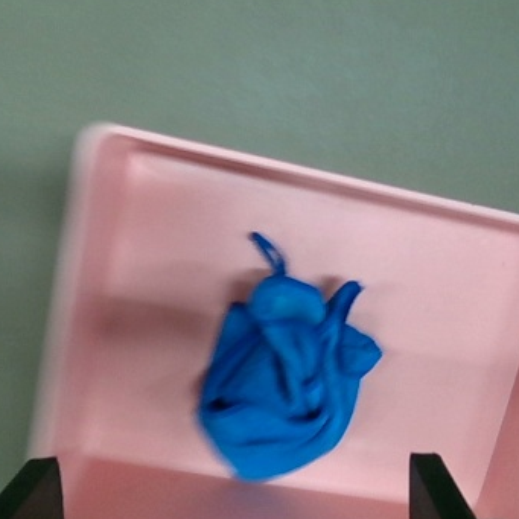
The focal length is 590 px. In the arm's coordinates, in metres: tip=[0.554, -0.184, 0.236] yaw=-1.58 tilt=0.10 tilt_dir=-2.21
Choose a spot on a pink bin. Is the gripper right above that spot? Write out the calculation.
Pink bin: pixel (516, 323)
Where the gripper would land: (225, 279)
Gap right in the image ≈ 0.205 m
Gap up in the image ≈ -0.039 m
Image right, in the arm's axes = (cos(yaw), sin(yaw)) = (cos(-1.58), sin(-1.58)) = (-0.009, -1.000)
Image up, in the arm's axes = (-sin(yaw), cos(yaw)) = (1.000, -0.009)
Move = gap right × image right + gap up × image up = 0.205 × (-0.009, -1.000) + (-0.039) × (1.000, -0.009) = (-0.041, -0.205) m
Goal = tip + move = (0.554, -0.184) + (-0.041, -0.205) = (0.513, -0.389) m
Length of the move = √((-0.041)² + (-0.205)²) = 0.209 m
Lined up (within 0.02 m)? 0.209 ≥ 0.02, so no
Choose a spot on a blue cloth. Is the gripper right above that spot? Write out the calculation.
Blue cloth: pixel (289, 362)
Where the gripper would land: (225, 279)
Gap right in the image ≈ 0.036 m
Gap up in the image ≈ -0.043 m
Image right, in the arm's axes = (cos(yaw), sin(yaw)) = (cos(-1.58), sin(-1.58)) = (-0.009, -1.000)
Image up, in the arm's axes = (-sin(yaw), cos(yaw)) = (1.000, -0.009)
Move = gap right × image right + gap up × image up = 0.036 × (-0.009, -1.000) + (-0.043) × (1.000, -0.009) = (-0.043, -0.036) m
Goal = tip + move = (0.554, -0.184) + (-0.043, -0.036) = (0.511, -0.220) m
Length of the move = √((-0.043)² + (-0.036)²) = 0.056 m
Lined up (within 0.02 m)? 0.056 ≥ 0.02, so no
